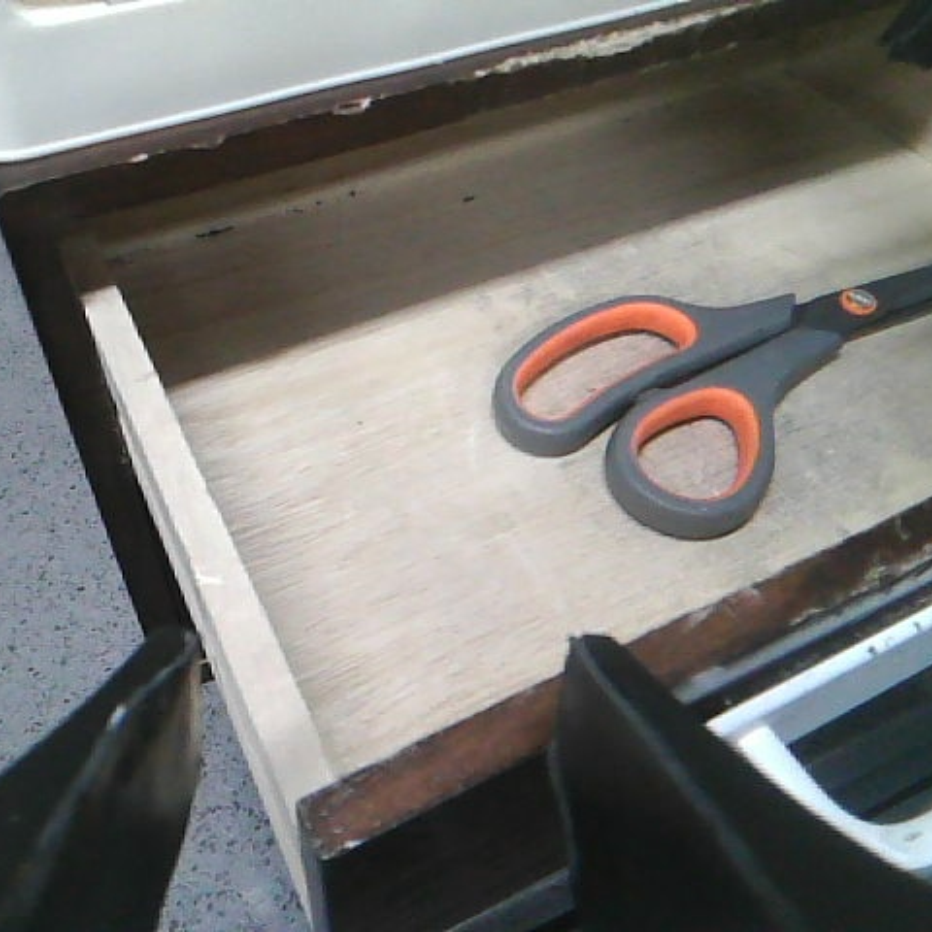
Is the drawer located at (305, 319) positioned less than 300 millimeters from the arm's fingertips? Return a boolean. true
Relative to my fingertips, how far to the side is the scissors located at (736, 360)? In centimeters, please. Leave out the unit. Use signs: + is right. 10.7
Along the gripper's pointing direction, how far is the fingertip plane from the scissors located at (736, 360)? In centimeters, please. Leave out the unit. 17.2
